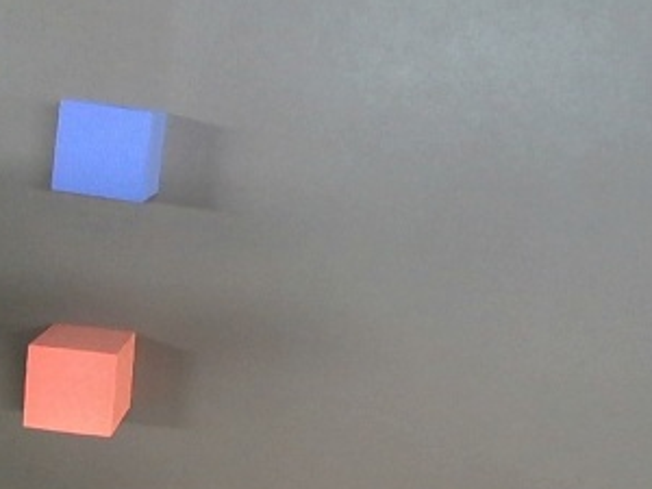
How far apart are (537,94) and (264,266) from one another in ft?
0.773

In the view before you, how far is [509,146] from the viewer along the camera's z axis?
61.2 cm

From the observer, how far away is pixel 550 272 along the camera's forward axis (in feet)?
2.061

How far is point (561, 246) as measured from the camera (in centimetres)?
62.5

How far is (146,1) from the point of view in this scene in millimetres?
593

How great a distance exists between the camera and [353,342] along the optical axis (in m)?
0.638

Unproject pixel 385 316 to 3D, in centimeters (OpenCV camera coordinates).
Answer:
(4.5, 5.4, 63.4)

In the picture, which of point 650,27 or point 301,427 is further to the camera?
point 301,427

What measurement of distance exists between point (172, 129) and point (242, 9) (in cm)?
9.9

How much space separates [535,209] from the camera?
2.033 feet

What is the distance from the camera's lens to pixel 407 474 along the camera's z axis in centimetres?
65.6

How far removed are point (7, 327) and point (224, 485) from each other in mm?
206

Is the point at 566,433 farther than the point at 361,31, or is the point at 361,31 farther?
the point at 566,433

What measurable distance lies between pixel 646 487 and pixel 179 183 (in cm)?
43.2

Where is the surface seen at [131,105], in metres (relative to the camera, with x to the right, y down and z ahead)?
(-0.140, -0.100, 0.606)

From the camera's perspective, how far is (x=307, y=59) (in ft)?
1.971

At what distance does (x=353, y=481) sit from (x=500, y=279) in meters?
0.195

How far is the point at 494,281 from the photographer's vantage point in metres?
0.630

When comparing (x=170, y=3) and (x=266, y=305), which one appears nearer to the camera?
(x=170, y=3)

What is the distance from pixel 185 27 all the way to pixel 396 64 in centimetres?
15.2

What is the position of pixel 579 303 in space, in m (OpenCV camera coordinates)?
(0.190, 0.044, 0.632)
